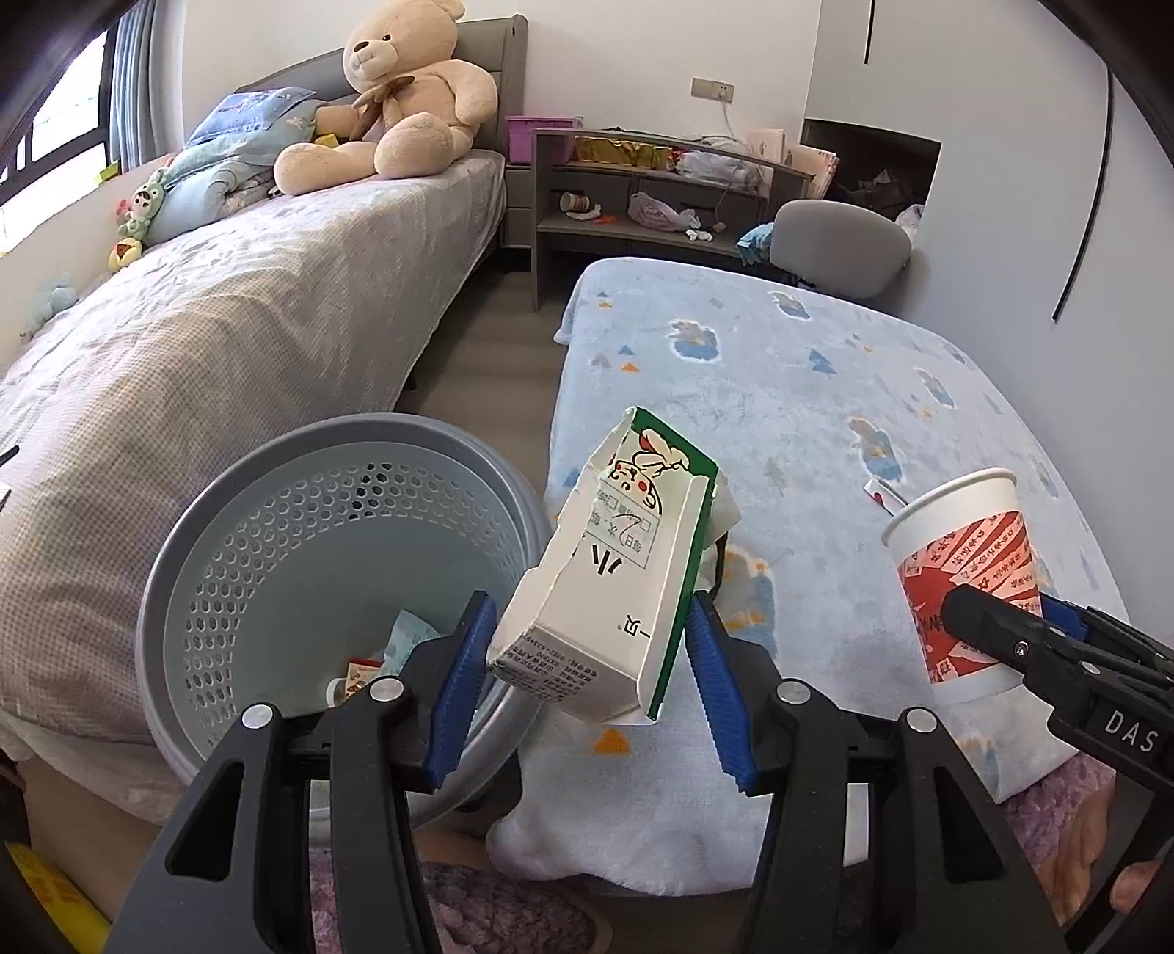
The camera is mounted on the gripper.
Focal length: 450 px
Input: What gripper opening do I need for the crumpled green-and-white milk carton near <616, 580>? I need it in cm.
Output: Around 3.9 centimeters across.
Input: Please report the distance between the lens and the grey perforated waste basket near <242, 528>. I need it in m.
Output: Estimated at 0.257 meters.
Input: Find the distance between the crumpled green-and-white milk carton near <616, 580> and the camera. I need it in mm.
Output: Estimated at 108 millimeters.
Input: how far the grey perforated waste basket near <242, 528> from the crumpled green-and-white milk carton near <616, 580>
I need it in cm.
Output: Looks like 29.9 centimeters.
